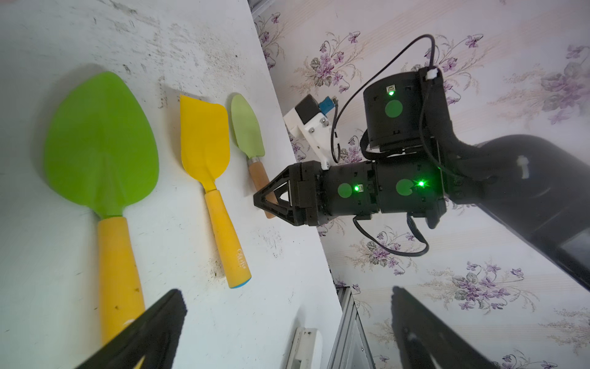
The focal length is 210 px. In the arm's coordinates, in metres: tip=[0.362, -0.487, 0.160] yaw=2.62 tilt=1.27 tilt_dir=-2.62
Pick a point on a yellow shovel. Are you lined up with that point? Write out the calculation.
Yellow shovel: pixel (204, 137)
Going straight down, the gripper lands at: (133, 300)
Error right in the picture ≈ 0.014 m
Error up in the picture ≈ 0.157 m
Picture right, in the arm's axes = (cos(yaw), sin(yaw)) = (cos(2.62), sin(2.62)) = (-0.867, 0.498)
Picture up, in the arm's axes = (-sin(yaw), cos(yaw)) = (-0.498, -0.867)
Move = error right × picture right + error up × picture up = 0.014 × (-0.867, 0.498) + 0.157 × (-0.498, -0.867) = (-0.090, -0.129) m
Target = tip + move = (0.362, -0.487) + (-0.090, -0.129) = (0.272, -0.616) m
Distance to move = √((-0.090)² + (-0.129)²) = 0.157 m
Lined up (within 0.02 m)? 0.157 ≥ 0.02, so no
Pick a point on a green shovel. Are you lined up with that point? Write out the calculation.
Green shovel: pixel (102, 146)
Going straight down, the gripper lands at: (133, 300)
Error right in the picture ≈ -0.061 m
Error up in the picture ≈ 0.100 m
Picture right, in the arm's axes = (cos(yaw), sin(yaw)) = (cos(2.62), sin(2.62)) = (-0.867, 0.498)
Picture up, in the arm's axes = (-sin(yaw), cos(yaw)) = (-0.498, -0.867)
Move = error right × picture right + error up × picture up = -0.061 × (-0.867, 0.498) + 0.100 × (-0.498, -0.867) = (0.003, -0.117) m
Target = tip + move = (0.362, -0.487) + (0.003, -0.117) = (0.365, -0.604) m
Distance to move = √(0.003² + (-0.117)²) = 0.117 m
Lined up (within 0.02 m)? 0.117 ≥ 0.02, so no
